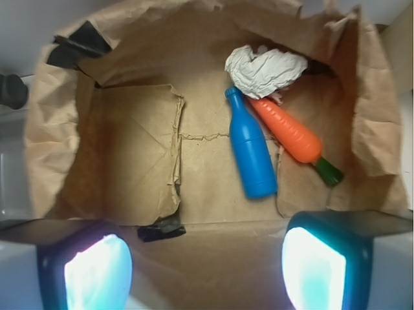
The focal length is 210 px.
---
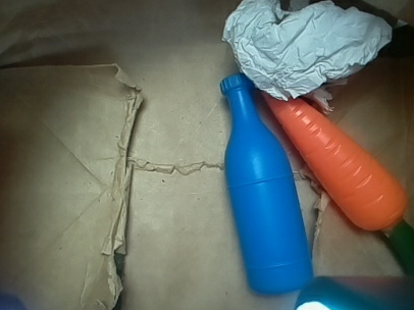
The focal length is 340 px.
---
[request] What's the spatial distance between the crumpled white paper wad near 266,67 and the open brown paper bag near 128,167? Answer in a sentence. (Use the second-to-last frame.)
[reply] The vector from the crumpled white paper wad near 266,67 to the open brown paper bag near 128,167 has a length of 16.7 centimetres.
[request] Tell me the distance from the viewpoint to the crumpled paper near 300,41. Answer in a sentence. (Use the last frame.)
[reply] Along the camera's viewing axis, the crumpled paper near 300,41 is 15.3 centimetres out.
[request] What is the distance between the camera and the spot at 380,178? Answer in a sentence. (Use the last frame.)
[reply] From where the picture was taken, the spot at 380,178 is about 17.0 centimetres away.
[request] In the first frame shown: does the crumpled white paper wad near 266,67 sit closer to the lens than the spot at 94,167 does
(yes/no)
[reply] yes
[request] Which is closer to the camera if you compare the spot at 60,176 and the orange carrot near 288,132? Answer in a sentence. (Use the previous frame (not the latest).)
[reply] From the camera's viewpoint, the closer of the spot at 60,176 and the orange carrot near 288,132 is the spot at 60,176.
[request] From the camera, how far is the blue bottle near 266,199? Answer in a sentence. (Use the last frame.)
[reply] The z-distance from the camera to the blue bottle near 266,199 is 16.4 centimetres.
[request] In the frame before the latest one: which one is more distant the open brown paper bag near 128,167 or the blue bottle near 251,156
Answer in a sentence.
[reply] Of the open brown paper bag near 128,167 and the blue bottle near 251,156, the more distant from the viewpoint is the open brown paper bag.
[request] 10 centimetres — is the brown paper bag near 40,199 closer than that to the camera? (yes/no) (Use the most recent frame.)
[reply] no
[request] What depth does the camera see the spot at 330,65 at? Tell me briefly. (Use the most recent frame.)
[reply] The depth of the spot at 330,65 is 15.8 centimetres.
